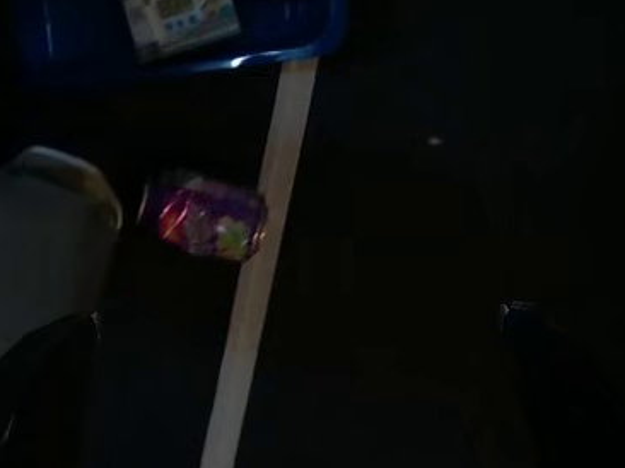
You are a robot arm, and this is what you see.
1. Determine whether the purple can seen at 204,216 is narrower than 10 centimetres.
yep
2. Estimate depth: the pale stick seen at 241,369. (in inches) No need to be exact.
Its depth is about 25 inches.
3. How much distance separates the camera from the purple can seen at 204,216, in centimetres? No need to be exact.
Around 56 centimetres.
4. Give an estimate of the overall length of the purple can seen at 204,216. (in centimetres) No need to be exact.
I'd guess 10 centimetres.
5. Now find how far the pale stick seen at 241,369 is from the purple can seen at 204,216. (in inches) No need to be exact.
Just about 7 inches.
